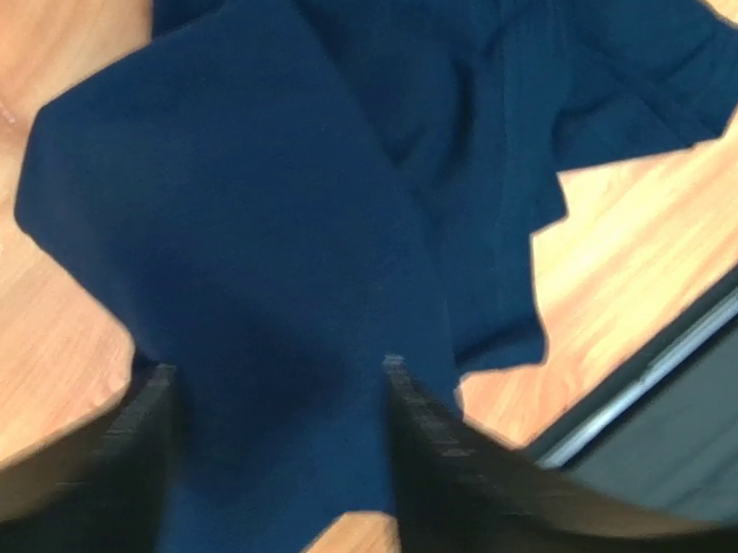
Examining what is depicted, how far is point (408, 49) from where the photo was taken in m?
0.276

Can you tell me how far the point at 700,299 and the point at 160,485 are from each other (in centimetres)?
30.2

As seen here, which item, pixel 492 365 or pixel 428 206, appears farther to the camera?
pixel 492 365

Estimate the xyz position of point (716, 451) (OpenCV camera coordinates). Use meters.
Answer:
(0.180, 0.092, 0.360)

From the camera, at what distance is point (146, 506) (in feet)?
0.334

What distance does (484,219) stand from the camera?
30.0 centimetres

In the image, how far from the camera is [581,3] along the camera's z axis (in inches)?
11.28

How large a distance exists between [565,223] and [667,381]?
0.104m

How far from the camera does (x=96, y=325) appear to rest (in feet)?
0.913

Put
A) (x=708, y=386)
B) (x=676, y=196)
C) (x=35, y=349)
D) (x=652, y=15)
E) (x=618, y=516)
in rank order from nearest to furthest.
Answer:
(x=618, y=516), (x=35, y=349), (x=652, y=15), (x=676, y=196), (x=708, y=386)

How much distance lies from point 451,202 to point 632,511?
0.738 ft

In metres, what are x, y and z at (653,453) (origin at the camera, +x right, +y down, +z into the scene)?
(0.146, 0.092, 0.353)

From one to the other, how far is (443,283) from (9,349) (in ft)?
0.656

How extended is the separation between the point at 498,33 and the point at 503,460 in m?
0.231

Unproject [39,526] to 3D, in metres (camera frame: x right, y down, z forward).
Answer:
(-0.032, 0.024, 0.058)

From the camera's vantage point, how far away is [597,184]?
31.3 cm

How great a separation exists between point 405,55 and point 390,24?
1.4cm

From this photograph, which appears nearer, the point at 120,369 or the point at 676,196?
the point at 120,369

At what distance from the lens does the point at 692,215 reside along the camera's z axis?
32.7 cm

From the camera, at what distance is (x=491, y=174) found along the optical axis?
295 millimetres

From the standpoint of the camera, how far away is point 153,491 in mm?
107

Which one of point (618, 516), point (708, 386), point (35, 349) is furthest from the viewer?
point (708, 386)

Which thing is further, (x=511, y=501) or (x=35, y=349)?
(x=35, y=349)
